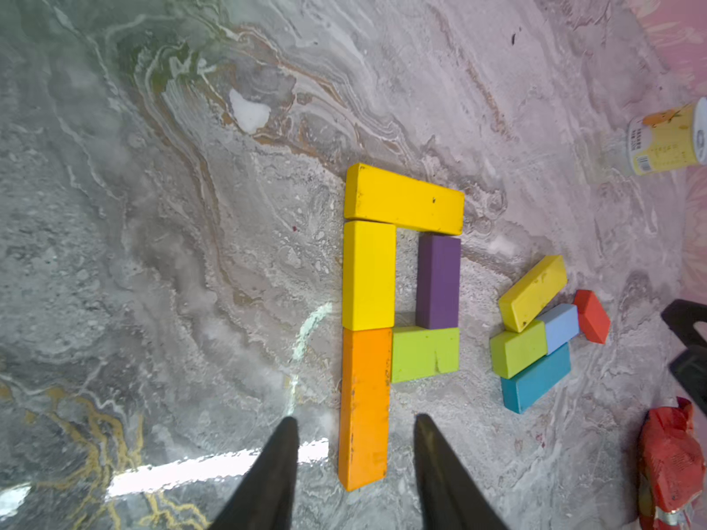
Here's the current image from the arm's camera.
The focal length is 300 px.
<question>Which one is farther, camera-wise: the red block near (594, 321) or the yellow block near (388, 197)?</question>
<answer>the red block</answer>
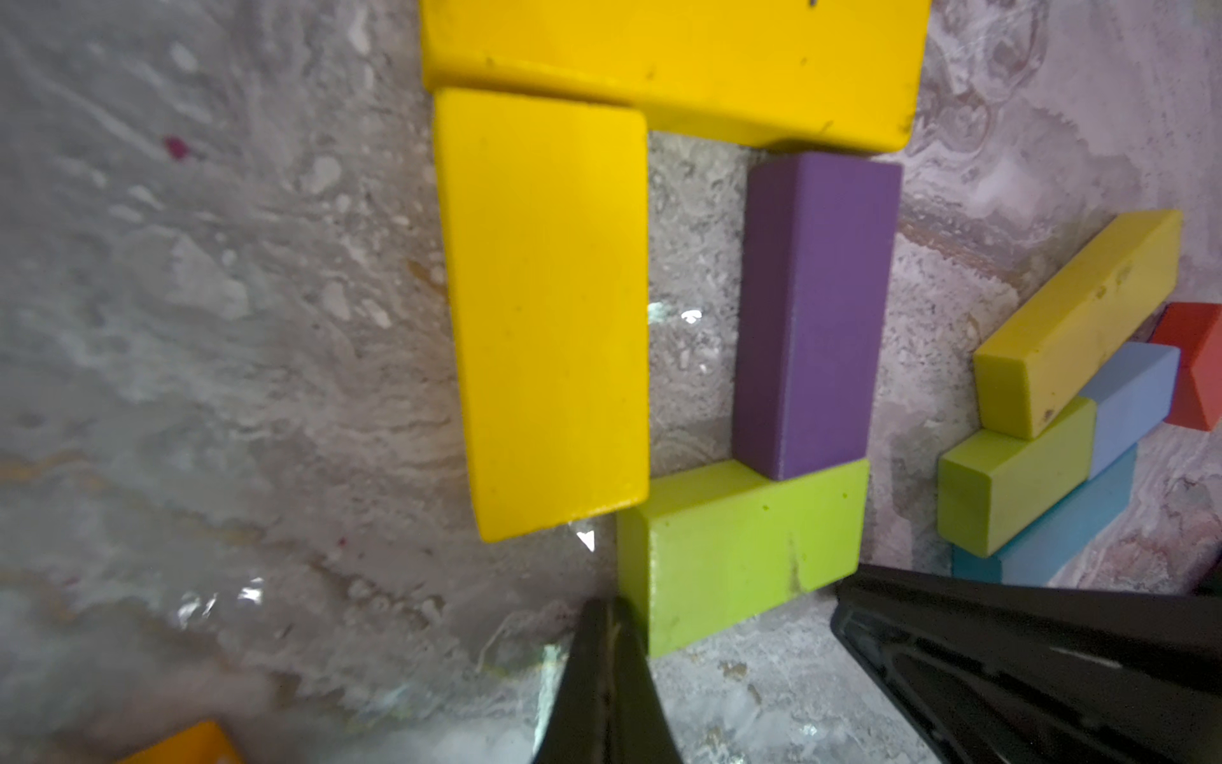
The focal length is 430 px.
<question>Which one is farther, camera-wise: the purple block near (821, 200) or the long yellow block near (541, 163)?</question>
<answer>the purple block</answer>
